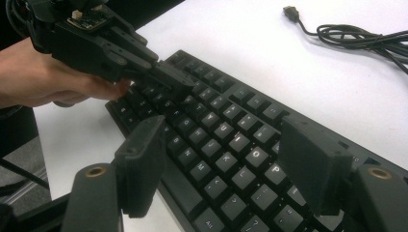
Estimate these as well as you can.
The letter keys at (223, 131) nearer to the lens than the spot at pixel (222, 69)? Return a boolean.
True

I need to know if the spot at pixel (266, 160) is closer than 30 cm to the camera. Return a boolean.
True

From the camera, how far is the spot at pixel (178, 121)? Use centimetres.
20.7 cm.

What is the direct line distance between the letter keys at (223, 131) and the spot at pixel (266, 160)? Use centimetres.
4.4 cm.

